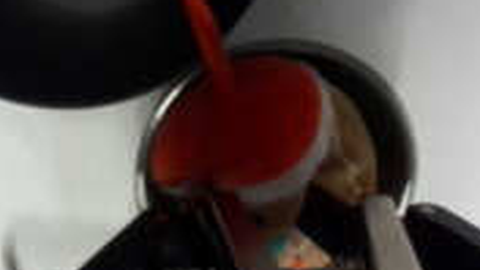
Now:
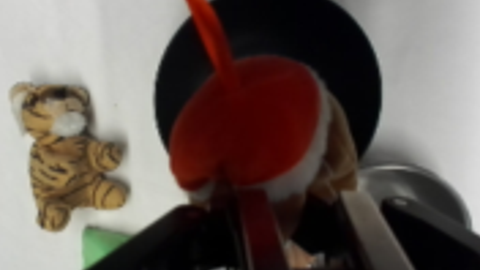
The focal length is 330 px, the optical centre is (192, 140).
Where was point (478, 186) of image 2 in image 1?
[437, 127]
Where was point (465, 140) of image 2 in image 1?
[433, 47]
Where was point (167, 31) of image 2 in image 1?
out of view
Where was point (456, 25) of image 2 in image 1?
out of view
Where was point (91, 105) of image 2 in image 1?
out of view
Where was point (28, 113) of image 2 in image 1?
out of view
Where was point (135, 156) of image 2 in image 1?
out of view
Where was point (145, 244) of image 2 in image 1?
on the gripper
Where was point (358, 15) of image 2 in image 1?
out of view
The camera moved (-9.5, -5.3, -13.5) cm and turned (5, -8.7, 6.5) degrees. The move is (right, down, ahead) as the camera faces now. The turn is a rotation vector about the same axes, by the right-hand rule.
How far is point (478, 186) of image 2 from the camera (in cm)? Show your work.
Same point in image 1: (437, 127)
Lens distortion: small
Without the rotation = (437, 127) rotated by (-5, 8.7, -6.5) degrees = (522, 121)
Disparity in y = 121 - 186 = -65 px
Pixels from centre = 121 - 140 = -19 px
Depth = (focal length * move down - pixels from centre * move ahead) / disparity = (330 * (-5.3) - (-19) * (-13.5)) / (-65) = (-1749 - 256.5) / (-65) = -2005.5 / (-65) = 30.9 cm
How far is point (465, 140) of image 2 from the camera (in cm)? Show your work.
Same point in image 1: (433, 47)
Lens distortion: small
Without the rotation = (433, 47) rotated by (-5, 8.7, -6.5) degrees = (499, 35)
Disparity in y = 35 - 140 = -105 px
Pixels from centre = 35 - 140 = -105 px
Depth = (focal length * move down - pixels from centre * move ahead) / disparity = (330 * (-5.3) - (-105) * (-13.5)) / (-105) = (-1749 - 1417.5) / (-105) = -3166.5 / (-105) = 30.2 cm
